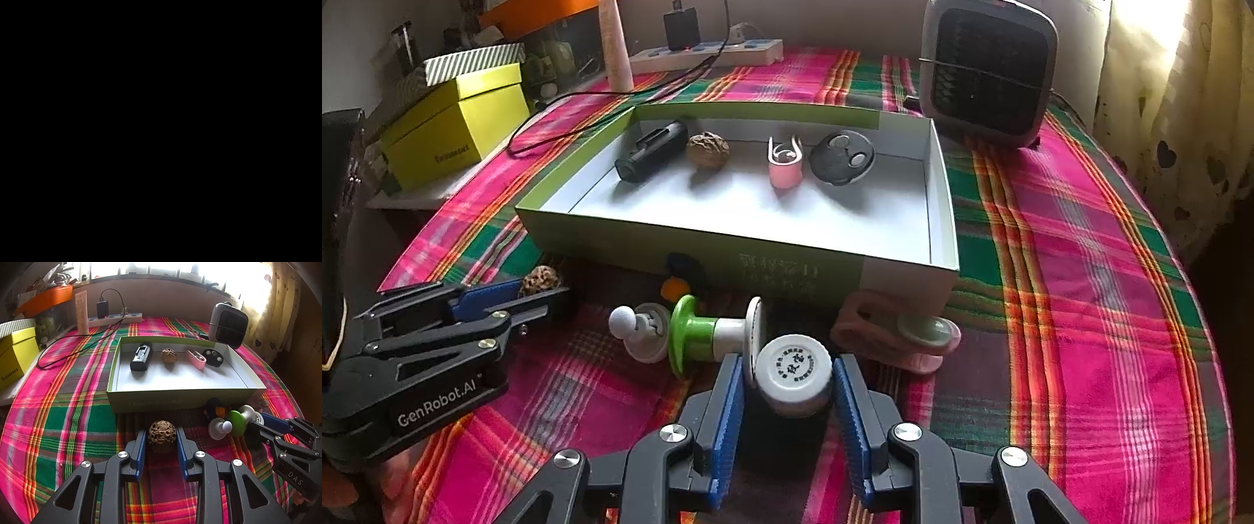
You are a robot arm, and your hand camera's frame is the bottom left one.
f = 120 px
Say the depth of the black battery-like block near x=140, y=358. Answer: 18.3 centimetres
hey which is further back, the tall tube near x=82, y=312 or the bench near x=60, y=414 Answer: The tall tube
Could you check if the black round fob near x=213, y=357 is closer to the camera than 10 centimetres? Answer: No
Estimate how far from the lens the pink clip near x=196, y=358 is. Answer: 20.9 centimetres
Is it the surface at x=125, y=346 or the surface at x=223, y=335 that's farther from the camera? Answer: The surface at x=223, y=335
